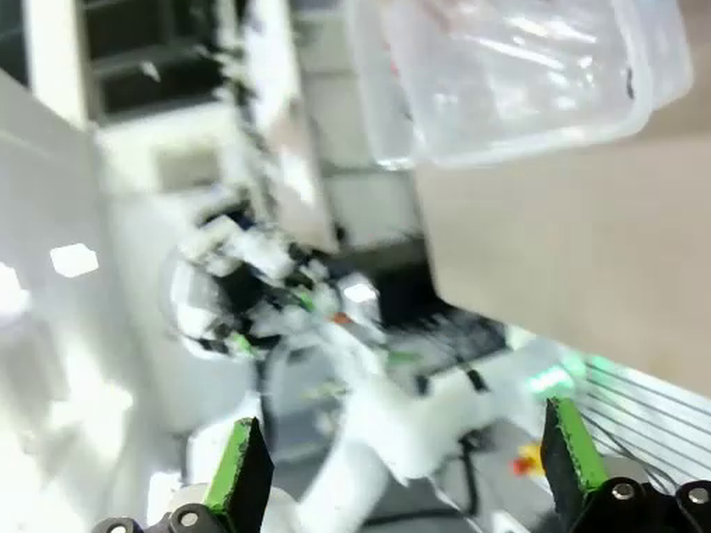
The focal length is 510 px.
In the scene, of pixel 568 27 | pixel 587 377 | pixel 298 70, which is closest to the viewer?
pixel 568 27

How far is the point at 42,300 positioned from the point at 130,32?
100.02 inches

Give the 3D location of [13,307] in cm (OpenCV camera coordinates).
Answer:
(-181.6, 18.1, 225.8)

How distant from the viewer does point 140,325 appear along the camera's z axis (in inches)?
170.52

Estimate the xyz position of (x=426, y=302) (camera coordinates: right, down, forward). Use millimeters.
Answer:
(286, 147, 2043)

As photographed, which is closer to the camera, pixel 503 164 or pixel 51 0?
pixel 503 164

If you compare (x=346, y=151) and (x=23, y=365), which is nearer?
(x=23, y=365)

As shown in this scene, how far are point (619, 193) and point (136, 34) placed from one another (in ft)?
14.732

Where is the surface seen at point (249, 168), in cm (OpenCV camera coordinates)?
(-95.4, -88.4, 446.0)

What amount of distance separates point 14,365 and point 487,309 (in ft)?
7.756

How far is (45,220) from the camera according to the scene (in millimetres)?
2895

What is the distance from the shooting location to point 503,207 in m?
0.737

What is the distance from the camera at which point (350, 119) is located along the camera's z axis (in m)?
3.162

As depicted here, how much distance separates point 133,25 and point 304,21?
1927mm

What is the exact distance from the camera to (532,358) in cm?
90.1

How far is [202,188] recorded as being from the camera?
171.26 inches

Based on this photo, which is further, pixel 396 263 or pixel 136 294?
pixel 136 294

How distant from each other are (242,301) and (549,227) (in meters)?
0.433

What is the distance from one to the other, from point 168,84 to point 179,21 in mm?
583

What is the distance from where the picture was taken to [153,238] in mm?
4297

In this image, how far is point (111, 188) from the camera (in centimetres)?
409.3

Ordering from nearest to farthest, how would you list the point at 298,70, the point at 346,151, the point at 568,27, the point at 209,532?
the point at 209,532, the point at 568,27, the point at 298,70, the point at 346,151

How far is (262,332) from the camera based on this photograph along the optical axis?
2.309ft
